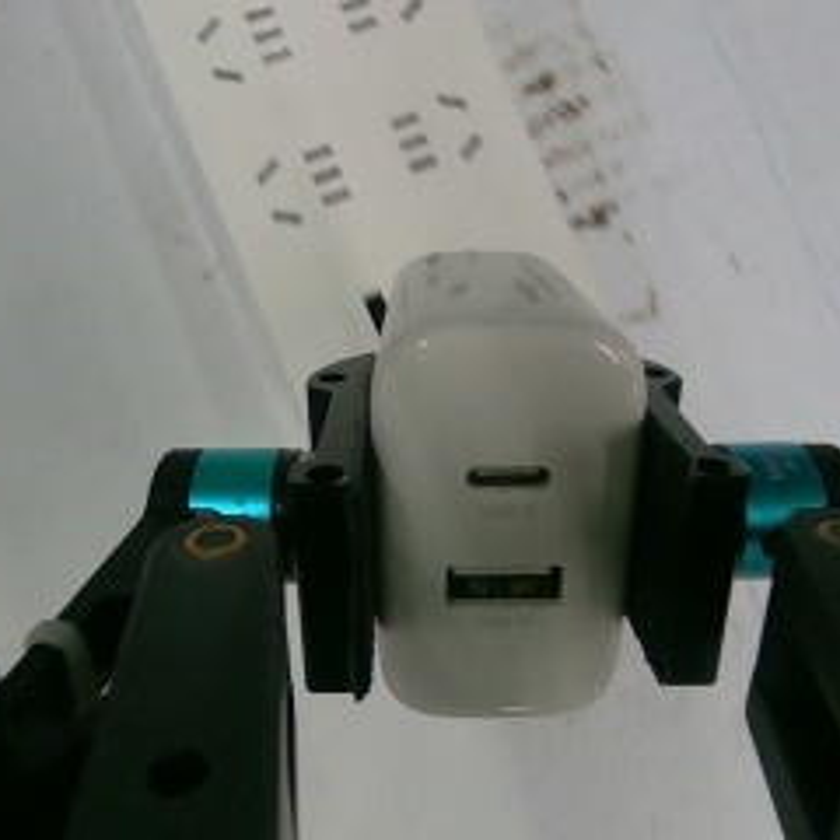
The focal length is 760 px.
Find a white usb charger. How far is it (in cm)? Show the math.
Pixel: (505, 509)
Opposite edges: (379, 484), (635, 484)
Span in pixels = 635 - 379 = 256 px
Real span ≈ 3.1 cm
Depth = focal length · real span / span in pixels = 760 · 3.1 / 256 = 9.2 cm
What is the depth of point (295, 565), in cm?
8.4
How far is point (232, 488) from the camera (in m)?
0.090
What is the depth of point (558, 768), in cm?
22.6
